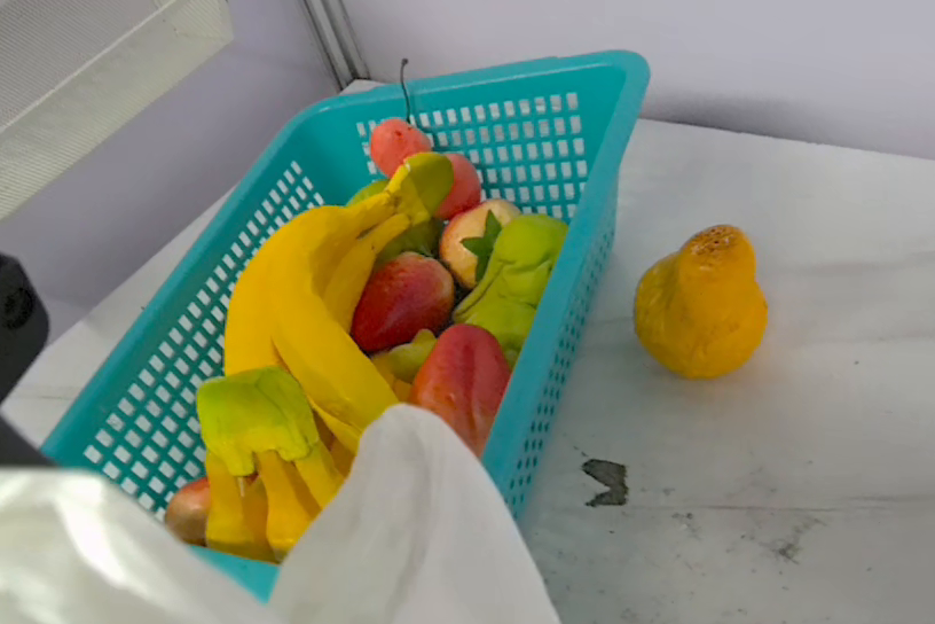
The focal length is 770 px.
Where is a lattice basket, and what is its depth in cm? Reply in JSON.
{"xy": [5, 63], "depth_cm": 61.8}
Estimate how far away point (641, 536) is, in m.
0.368
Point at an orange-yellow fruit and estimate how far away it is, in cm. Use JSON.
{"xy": [700, 303], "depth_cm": 37.2}
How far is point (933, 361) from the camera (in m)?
0.370
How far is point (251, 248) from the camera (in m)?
0.517
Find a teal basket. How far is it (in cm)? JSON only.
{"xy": [540, 121], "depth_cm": 49.1}
